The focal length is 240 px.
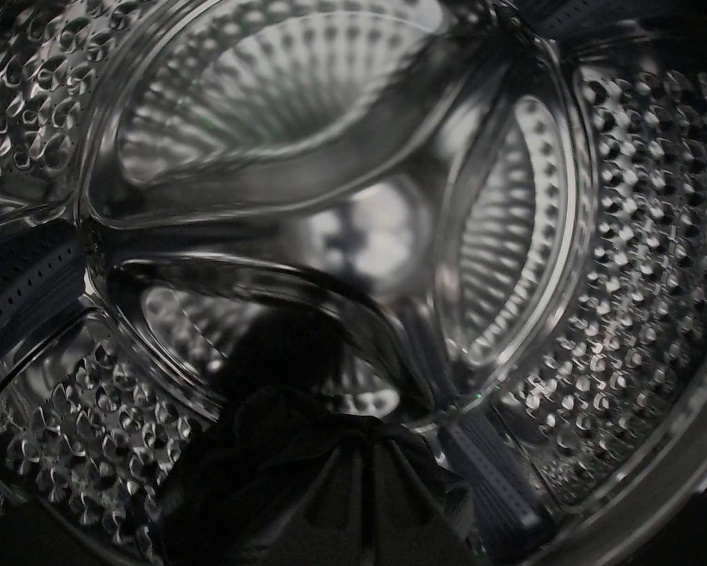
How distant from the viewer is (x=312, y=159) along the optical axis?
14.0 cm

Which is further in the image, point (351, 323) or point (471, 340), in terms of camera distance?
point (471, 340)

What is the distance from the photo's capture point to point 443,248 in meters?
0.17

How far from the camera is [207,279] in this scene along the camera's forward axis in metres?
0.17

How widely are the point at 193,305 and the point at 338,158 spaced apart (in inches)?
6.75

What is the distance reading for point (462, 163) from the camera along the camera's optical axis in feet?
0.48

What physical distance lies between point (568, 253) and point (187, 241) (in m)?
0.37

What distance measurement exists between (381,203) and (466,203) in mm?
64

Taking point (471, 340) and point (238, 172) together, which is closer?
point (238, 172)

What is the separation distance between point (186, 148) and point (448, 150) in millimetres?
172

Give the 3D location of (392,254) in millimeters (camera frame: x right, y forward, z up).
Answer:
(26, 161, 19)

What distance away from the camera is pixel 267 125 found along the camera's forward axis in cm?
13.3

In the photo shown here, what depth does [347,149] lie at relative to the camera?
13.9 centimetres

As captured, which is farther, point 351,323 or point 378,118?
point 351,323

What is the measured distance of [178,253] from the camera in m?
0.16

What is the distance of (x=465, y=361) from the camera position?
24.7 centimetres

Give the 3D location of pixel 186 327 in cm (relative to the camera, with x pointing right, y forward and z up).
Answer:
(-15.2, 19.2, -3.7)
